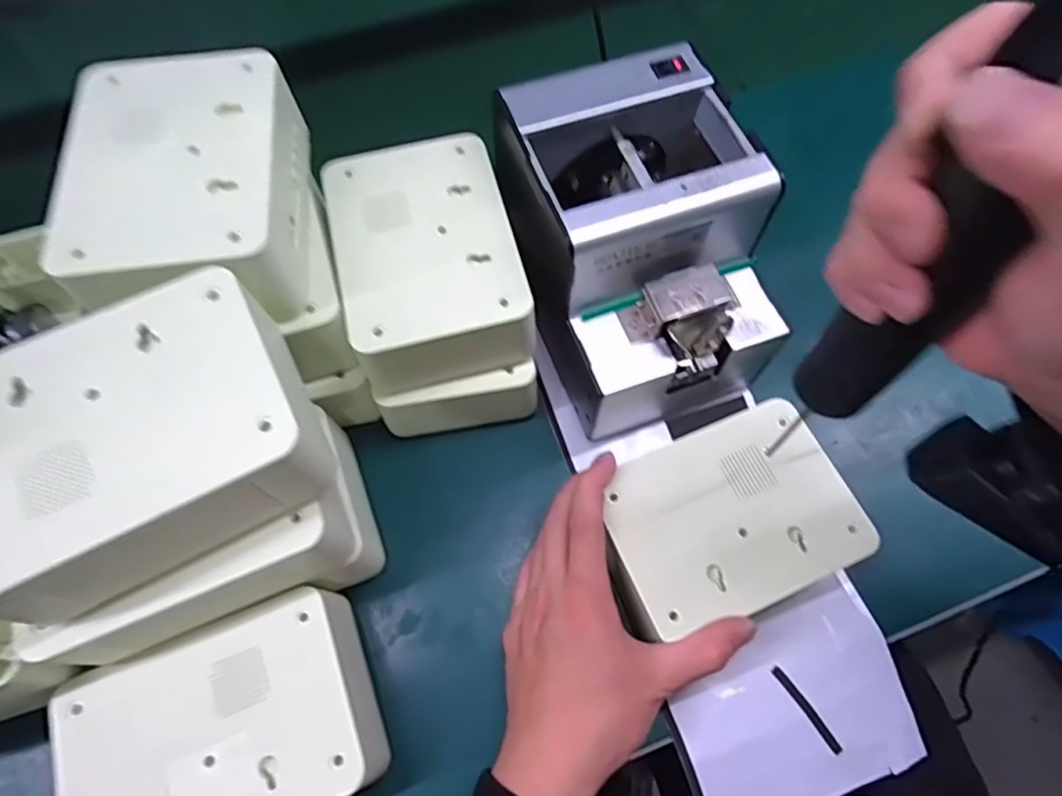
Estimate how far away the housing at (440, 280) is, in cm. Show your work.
Endpoints: (399, 145), (455, 379)
Physical size ≈ 14.9 cm
Size in the image = √((455 - 399)² + (379 - 145)²) = 241 px
Focal length ≈ 610 px
Depth = focal length × physical size / size in the image = 610 × 14.9 / 241 = 37.7 cm
